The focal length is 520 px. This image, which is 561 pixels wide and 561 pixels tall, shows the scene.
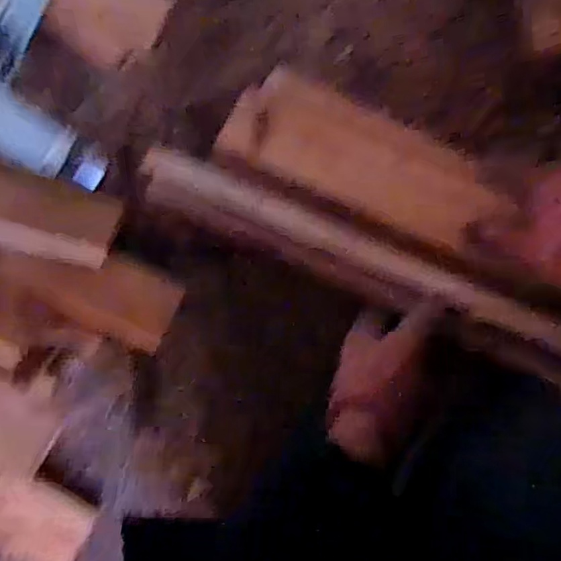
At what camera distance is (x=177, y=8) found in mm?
608

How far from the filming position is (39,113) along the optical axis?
50.6 cm

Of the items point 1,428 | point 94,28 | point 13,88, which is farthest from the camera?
point 94,28

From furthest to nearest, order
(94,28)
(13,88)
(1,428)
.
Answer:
(94,28) → (1,428) → (13,88)

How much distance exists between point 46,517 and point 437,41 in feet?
2.146

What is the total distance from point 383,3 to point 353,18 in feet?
0.115

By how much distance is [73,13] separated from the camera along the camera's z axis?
22.57 inches

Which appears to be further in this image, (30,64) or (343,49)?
(343,49)

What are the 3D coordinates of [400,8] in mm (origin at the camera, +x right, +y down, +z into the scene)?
(130, -295, 568)

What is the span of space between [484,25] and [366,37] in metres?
0.126

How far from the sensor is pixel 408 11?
565 millimetres

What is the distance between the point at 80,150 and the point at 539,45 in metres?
0.486

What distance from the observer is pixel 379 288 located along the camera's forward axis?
438 millimetres

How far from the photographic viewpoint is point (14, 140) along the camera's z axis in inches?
19.08

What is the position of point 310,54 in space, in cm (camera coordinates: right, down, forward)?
(3.5, -26.4, 61.0)

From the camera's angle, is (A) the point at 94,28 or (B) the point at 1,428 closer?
(B) the point at 1,428

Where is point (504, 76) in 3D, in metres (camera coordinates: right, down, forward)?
(0.228, -0.208, 0.534)

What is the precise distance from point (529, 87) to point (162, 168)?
378 millimetres

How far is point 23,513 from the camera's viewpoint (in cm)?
54.3

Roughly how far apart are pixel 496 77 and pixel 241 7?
30.0cm

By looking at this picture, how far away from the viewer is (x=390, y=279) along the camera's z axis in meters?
0.436

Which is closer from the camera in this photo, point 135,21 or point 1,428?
point 1,428

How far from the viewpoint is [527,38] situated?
513mm
